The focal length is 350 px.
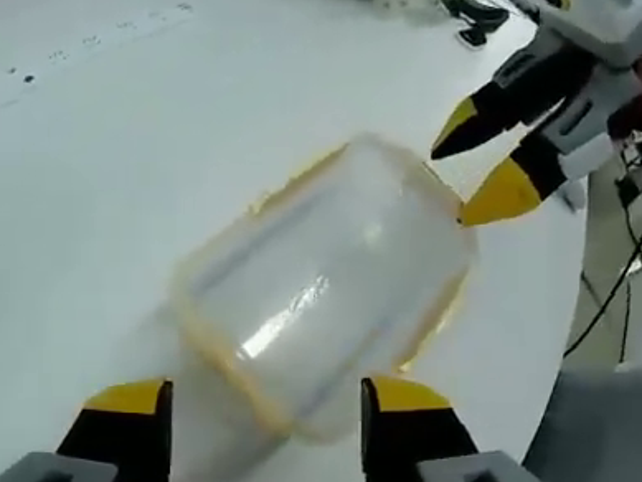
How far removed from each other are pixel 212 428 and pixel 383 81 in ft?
1.285

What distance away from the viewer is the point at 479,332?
27.4 centimetres

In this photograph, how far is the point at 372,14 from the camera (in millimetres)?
479

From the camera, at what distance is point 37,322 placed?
160 mm

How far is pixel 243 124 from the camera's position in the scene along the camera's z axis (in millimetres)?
281

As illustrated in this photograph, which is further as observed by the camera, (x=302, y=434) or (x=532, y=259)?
(x=532, y=259)

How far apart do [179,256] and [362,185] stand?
16.2 cm

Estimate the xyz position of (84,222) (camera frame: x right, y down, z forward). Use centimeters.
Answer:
(-16.0, -1.1, 19.9)

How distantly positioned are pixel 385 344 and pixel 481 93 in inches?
7.28

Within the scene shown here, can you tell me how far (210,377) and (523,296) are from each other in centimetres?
30.2

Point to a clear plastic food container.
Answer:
(322,281)

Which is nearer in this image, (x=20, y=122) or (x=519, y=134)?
(x=20, y=122)

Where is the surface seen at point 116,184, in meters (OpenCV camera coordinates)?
(-0.147, -0.040, 0.219)

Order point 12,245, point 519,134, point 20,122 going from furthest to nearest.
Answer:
point 519,134 > point 20,122 > point 12,245

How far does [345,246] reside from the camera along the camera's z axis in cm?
26.3

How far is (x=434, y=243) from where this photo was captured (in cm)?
29.6

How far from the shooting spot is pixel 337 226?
269 mm

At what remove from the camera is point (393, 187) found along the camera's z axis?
309 mm
